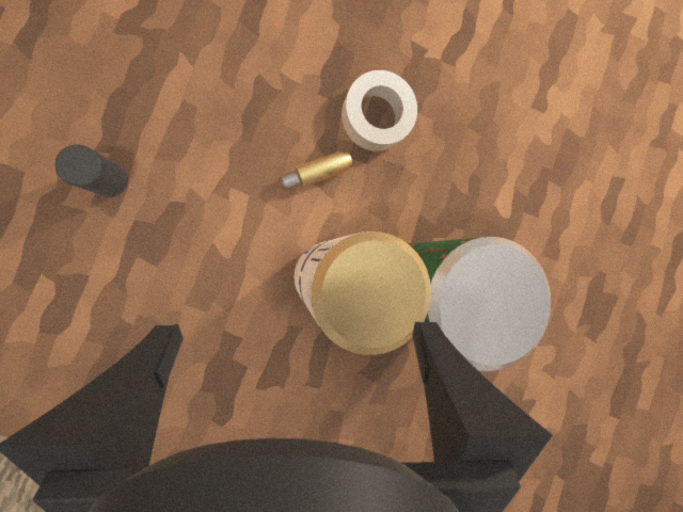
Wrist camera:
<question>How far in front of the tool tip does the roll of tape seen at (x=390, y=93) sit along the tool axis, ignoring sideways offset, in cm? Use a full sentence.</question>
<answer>In the pointing direction, the distance still to close between the jaws and the roll of tape seen at (x=390, y=93) is 22.0 centimetres.</answer>
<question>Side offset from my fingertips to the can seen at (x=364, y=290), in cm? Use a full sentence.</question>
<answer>With respect to the gripper tips, the lateral displacement of the can seen at (x=364, y=290) is 2.4 centimetres right.</answer>
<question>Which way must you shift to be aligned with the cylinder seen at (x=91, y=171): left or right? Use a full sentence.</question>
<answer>The lateral correction needed for the cylinder seen at (x=91, y=171) is to the left.</answer>
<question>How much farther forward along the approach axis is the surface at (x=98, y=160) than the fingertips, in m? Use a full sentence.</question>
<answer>The remaining forward travel before the fingers are even with the surface at (x=98, y=160) is 0.133 metres.</answer>
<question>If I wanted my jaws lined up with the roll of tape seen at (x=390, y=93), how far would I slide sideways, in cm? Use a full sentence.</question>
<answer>Measured left/right from the fingertips, the roll of tape seen at (x=390, y=93) sits 5.6 centimetres right.</answer>
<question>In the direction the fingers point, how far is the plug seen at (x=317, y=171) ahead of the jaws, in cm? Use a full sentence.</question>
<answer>The gripper's remaining advance to be level with the plug seen at (x=317, y=171) is 17.3 centimetres.</answer>
